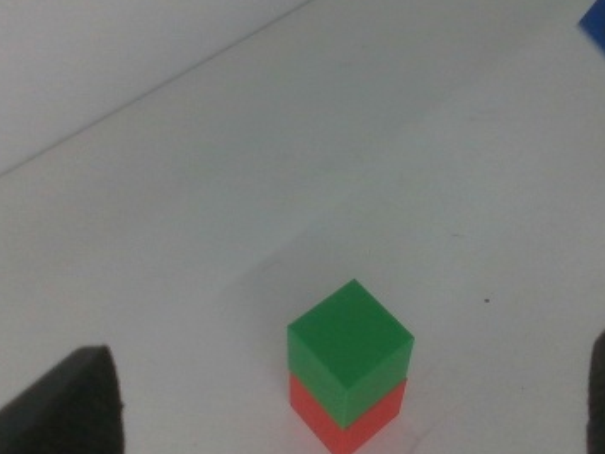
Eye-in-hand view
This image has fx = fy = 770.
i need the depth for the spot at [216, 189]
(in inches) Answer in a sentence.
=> Along the camera's viewing axis, the spot at [216, 189] is 26.1 in out.
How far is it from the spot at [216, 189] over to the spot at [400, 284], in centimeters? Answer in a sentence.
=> The vector from the spot at [216, 189] to the spot at [400, 284] has a length of 18.1 cm.
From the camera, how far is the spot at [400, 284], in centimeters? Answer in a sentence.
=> The estimated depth of the spot at [400, 284] from the camera is 59.2 cm.
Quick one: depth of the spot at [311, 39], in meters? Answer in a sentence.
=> In this image, the depth of the spot at [311, 39] is roughly 0.787 m.
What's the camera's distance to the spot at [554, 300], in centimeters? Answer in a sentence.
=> The camera is separated from the spot at [554, 300] by 56.8 cm.
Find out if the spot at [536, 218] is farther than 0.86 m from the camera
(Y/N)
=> N
